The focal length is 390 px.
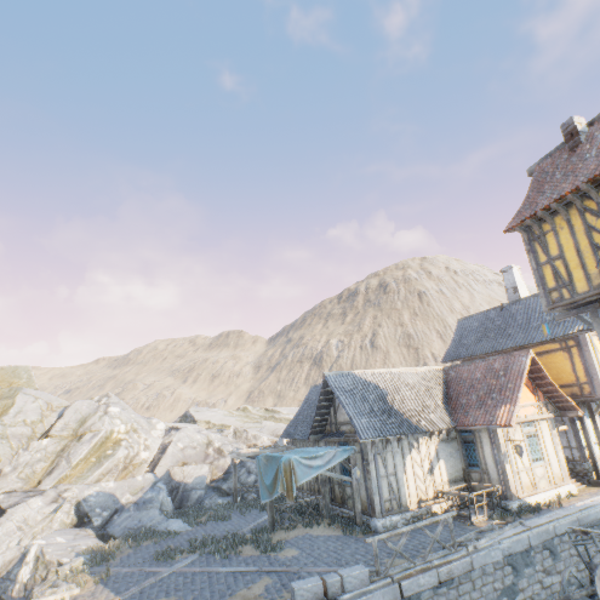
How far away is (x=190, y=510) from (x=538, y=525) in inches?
685

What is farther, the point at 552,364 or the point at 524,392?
the point at 552,364

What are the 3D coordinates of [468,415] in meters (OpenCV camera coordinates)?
(7.87, 5.33, 17.84)

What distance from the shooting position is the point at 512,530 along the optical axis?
13309 millimetres

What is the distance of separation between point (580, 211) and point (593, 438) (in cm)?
1468

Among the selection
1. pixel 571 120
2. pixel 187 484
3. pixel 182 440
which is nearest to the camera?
pixel 571 120

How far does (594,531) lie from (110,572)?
15348 millimetres

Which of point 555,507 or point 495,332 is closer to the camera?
point 555,507

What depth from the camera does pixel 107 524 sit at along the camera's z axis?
19919 millimetres

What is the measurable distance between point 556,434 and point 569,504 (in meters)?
3.31

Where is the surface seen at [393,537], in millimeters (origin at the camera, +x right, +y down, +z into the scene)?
(3505, 8760, 14555)

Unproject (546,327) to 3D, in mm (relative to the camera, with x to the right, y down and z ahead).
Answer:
(8617, 969, 13147)

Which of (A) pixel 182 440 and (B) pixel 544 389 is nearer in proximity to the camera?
(B) pixel 544 389

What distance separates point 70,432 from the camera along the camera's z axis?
85.4ft

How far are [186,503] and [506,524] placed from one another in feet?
59.7

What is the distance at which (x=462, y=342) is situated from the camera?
2566 centimetres

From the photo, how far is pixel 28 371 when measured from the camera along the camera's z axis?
33.5 meters

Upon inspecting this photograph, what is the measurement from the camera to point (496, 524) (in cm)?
1443

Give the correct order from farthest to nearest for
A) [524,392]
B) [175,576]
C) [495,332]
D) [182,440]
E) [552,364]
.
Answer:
[182,440] > [495,332] > [552,364] > [524,392] > [175,576]

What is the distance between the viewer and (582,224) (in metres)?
10.8

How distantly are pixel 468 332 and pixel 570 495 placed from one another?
1101cm

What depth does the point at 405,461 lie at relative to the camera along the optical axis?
55.9ft

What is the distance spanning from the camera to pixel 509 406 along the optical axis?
16.2m
